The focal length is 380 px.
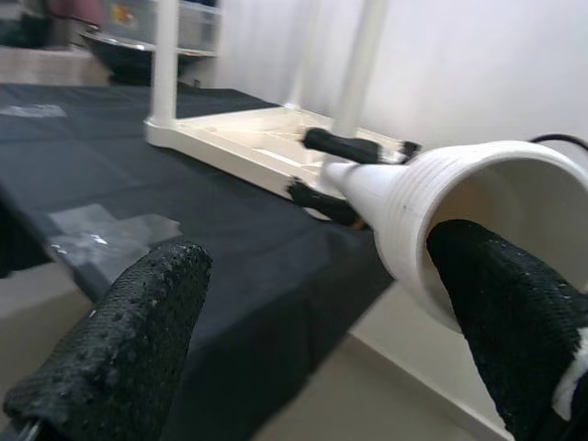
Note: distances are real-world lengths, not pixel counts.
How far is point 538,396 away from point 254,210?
482mm

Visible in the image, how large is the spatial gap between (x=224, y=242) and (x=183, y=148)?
29.6cm

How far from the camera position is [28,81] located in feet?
3.769

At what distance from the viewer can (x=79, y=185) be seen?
485mm

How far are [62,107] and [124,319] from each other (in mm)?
827

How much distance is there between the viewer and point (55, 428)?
50mm

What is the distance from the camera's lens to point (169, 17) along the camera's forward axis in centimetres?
61.3

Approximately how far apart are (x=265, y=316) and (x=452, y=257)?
27.7 centimetres

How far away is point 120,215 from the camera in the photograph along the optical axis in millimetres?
444

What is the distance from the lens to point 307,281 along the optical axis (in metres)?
0.408

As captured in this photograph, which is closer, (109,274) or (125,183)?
(109,274)

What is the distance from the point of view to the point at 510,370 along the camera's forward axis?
0.069 meters

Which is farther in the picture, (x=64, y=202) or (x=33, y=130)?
(x=33, y=130)

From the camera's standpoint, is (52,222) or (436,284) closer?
(436,284)

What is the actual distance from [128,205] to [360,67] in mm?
359

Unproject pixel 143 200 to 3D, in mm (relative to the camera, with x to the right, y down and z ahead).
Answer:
(-203, -25, 486)

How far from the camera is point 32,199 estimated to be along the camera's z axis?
1.432 feet

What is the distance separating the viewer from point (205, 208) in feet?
1.659

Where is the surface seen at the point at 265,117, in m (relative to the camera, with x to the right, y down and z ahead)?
(-0.076, -0.241, 0.876)

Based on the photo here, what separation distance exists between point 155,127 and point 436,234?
651 mm

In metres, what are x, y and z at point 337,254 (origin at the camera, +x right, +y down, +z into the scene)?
(0.050, 0.044, 0.471)

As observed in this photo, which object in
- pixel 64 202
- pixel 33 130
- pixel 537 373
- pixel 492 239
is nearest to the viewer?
pixel 537 373

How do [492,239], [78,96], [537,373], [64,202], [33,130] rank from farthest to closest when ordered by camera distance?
1. [78,96]
2. [33,130]
3. [64,202]
4. [492,239]
5. [537,373]
